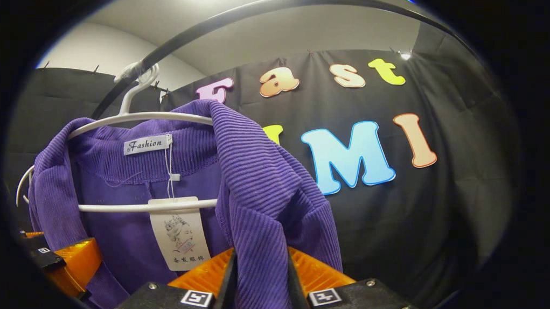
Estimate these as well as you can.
distance camera to the surface at 209,91 ... 100.8 centimeters
distance the surface at 300,63 to the surface at 209,91 ... 61.4 centimeters
estimated depth of the paper tag located at 180,239 ... 12.6 centimeters
distance from the surface at 197,273 to the paper tag located at 180,239 ... 6.6 centimeters
nearer to lens (the surface at 165,76 / the surface at 300,63) ... The surface at 300,63
deeper of the surface at 287,45 and the surface at 348,102 ... The surface at 287,45
